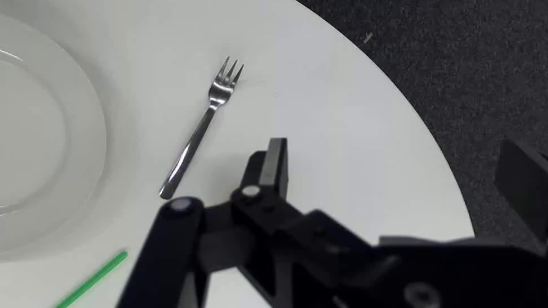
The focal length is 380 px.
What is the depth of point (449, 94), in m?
1.441
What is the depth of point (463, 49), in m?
1.426
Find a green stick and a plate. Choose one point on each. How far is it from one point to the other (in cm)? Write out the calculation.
Green stick: pixel (121, 255), depth ≈ 46.1 cm
Plate: pixel (31, 113), depth ≈ 40.6 cm
Gap across the image ≈ 18.4 cm
Depth gap = 46.1 - 40.6 = 5.5 cm
Straight-line distance = √(gap across the image² + depth gap²) = √(18.4² + 5.5²) = 19.2 cm
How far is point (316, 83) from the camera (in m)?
0.483
